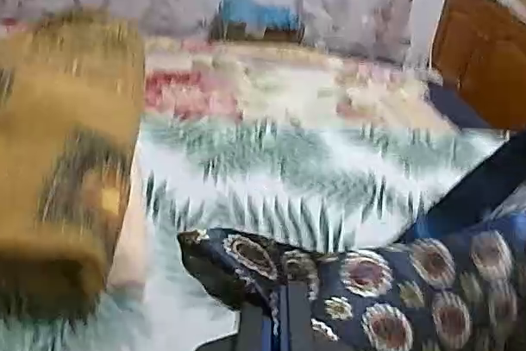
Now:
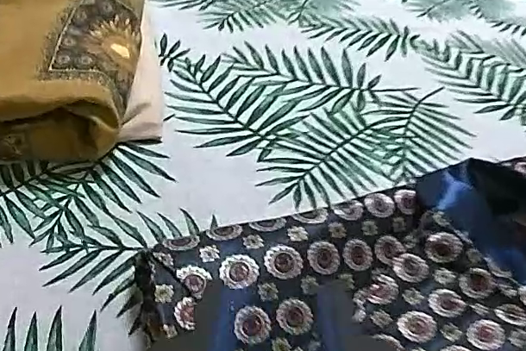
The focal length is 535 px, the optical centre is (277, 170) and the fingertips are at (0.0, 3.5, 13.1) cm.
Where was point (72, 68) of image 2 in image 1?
[65, 218]
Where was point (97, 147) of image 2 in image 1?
[83, 290]
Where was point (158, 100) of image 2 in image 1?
[143, 250]
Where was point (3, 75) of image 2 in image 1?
out of view
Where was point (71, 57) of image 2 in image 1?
[64, 206]
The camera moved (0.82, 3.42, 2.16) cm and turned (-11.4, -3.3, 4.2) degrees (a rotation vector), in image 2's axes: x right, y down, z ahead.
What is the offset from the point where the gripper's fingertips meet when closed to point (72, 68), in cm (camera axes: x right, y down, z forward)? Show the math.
Match in image 1: (65, 218)
Lens distortion: too large to triangulate
Depth by eye ≈ 28.8 cm
Right of the camera ≈ -11.8 cm
Down from the camera ≈ -5.9 cm
Offset = (right, down, depth) − fingertips = (-11.8, -5.9, 28.8) − (0.0, 3.5, 13.1) = (-11.8, -9.4, 15.7) cm
Would the fingertips close on that exact spot? no
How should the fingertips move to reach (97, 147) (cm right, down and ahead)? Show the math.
Match in image 1: (83, 290)
Lens distortion: too large to triangulate
Depth by eye ≈ 29.7 cm
Right of the camera ≈ -10.5 cm
Down from the camera ≈ -1.3 cm
Offset = (right, down, depth) − fingertips = (-10.5, -1.3, 29.7) − (0.0, 3.5, 13.1) = (-10.5, -4.8, 16.6) cm
Would the fingertips close on that exact spot? no
